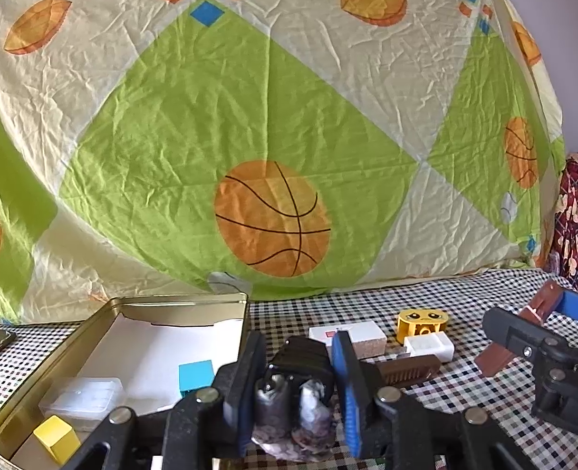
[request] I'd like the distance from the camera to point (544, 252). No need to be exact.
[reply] 22 in
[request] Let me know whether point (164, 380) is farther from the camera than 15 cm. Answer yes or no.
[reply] Yes
